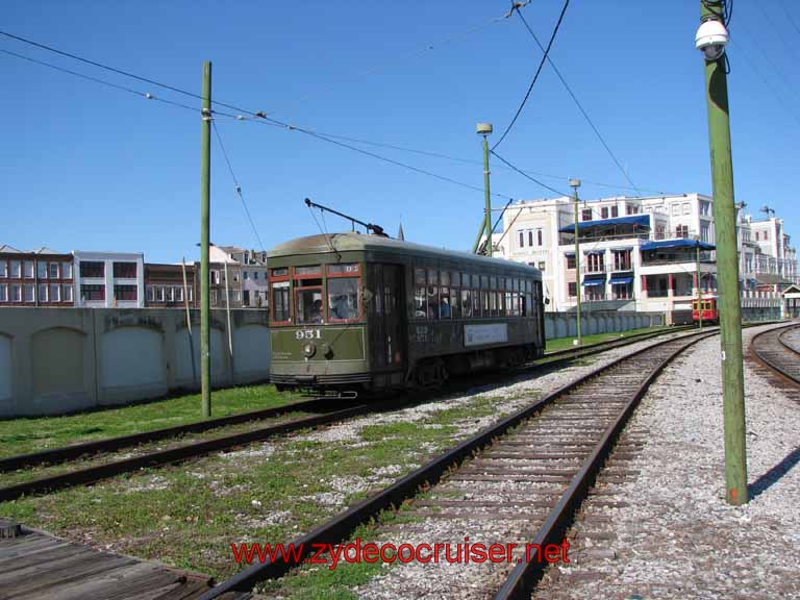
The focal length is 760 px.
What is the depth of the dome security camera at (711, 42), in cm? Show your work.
Edge pixels: (711, 19), (711, 61)
Actual size ≈ 35.7 cm
Size in pixels = 61 - 19 = 42 px
Distance from the camera = focal length · actual size / size in pixels = 760 · 35.7 / 42 = 646.0 cm
